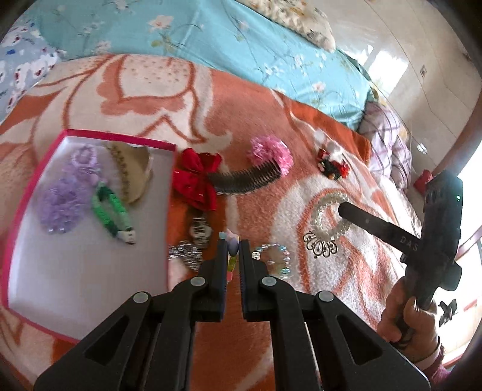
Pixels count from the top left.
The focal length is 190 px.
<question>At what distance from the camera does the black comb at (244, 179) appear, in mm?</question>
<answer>314 millimetres</answer>
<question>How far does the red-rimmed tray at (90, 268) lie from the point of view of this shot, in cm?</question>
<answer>15.2 centimetres</answer>
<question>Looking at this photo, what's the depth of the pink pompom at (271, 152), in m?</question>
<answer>0.345 metres</answer>
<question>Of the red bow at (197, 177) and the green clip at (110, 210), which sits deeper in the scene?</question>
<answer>The red bow</answer>
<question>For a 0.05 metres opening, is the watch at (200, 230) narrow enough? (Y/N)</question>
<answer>Y</answer>
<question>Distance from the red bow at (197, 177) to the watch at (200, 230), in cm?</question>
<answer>8.6 centimetres</answer>
